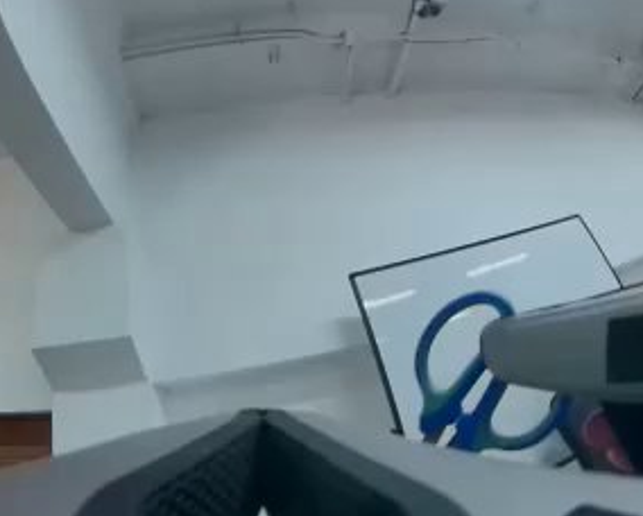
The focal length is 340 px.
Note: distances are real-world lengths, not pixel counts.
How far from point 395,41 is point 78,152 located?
191.9 centimetres

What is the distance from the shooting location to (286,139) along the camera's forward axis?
1903 mm

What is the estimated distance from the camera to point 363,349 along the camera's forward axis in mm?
1378

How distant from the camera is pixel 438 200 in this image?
1.800 meters

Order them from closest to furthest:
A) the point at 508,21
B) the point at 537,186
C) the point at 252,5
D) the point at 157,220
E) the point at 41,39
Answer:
the point at 41,39
the point at 157,220
the point at 252,5
the point at 537,186
the point at 508,21

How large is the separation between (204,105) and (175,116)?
0.203m

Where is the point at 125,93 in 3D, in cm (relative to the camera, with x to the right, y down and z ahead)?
(-109.6, -94.6, 162.1)

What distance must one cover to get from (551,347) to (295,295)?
1316 millimetres

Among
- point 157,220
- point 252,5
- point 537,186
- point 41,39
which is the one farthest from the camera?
point 537,186

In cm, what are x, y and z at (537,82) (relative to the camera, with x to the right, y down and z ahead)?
(193.7, -149.6, 260.3)

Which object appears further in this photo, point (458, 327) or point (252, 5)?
point (252, 5)

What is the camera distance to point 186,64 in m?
1.689

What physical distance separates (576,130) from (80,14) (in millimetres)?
3434

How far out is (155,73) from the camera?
5.447ft

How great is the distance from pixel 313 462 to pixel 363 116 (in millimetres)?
2256

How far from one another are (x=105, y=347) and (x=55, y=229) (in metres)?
0.629

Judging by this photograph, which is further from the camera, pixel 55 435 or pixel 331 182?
pixel 331 182

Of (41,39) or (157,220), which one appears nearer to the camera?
(41,39)

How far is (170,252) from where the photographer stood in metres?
1.429

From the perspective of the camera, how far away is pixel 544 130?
7.741ft

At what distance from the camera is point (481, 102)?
2.398m

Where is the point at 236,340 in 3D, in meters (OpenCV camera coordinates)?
(-0.323, 0.323, 1.273)

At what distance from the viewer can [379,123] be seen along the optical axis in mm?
2086
